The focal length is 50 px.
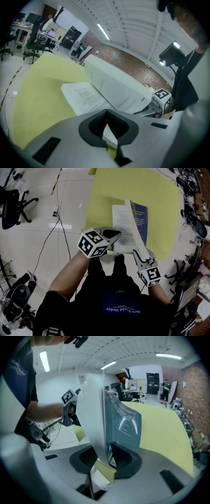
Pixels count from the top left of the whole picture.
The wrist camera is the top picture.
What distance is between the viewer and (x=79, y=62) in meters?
3.085

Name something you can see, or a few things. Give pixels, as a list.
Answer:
- flat page (87, 96)

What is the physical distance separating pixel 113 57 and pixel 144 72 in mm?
1792

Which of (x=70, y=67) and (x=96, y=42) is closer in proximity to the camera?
(x=70, y=67)

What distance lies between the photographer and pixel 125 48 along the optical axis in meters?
2.293

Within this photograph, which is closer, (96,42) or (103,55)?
(103,55)

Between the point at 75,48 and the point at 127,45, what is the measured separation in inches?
241.08

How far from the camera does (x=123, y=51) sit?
2.329 metres

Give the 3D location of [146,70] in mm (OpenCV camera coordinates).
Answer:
(1772, -629, 1774)

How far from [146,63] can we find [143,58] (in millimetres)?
263

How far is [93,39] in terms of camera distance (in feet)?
11.780

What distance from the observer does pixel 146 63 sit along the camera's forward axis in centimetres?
177.4

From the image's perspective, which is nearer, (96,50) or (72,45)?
(96,50)

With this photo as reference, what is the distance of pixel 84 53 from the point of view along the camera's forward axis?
3448mm

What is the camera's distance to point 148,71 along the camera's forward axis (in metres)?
1.724

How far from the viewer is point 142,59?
186.4 centimetres

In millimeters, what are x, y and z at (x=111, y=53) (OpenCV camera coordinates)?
(344, -1833, 2637)

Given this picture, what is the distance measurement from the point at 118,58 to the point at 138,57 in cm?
99.2
